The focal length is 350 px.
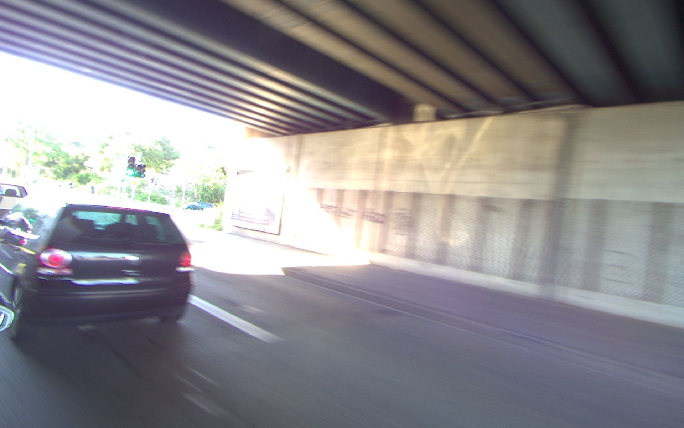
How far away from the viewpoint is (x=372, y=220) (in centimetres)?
1204

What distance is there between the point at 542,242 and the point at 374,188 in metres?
5.39

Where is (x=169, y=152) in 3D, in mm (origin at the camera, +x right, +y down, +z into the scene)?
(-38066, -14919, 76875)

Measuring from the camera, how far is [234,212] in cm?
1741

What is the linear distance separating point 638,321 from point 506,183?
13.2ft

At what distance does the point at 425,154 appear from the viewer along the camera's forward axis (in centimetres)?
1094

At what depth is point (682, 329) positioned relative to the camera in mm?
6978

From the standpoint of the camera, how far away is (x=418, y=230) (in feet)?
35.8

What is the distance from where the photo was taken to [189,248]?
3942 millimetres

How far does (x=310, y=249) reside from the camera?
45.7 feet

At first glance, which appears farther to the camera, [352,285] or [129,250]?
[352,285]

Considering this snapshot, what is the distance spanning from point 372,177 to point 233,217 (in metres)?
8.45

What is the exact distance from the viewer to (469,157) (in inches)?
394

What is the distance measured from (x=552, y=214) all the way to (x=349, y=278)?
5200mm

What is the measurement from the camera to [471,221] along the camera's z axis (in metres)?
9.85

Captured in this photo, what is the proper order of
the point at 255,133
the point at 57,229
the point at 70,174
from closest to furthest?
1. the point at 57,229
2. the point at 255,133
3. the point at 70,174

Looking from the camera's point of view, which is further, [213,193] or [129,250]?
[213,193]

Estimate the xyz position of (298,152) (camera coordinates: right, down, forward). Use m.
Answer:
(-1.90, -2.90, 14.86)

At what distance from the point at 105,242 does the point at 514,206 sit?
890cm

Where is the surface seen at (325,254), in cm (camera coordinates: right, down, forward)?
(-68, 113, 1334)

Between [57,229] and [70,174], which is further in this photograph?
[70,174]

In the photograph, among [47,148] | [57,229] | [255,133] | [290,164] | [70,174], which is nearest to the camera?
[57,229]

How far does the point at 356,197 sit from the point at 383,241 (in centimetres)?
194
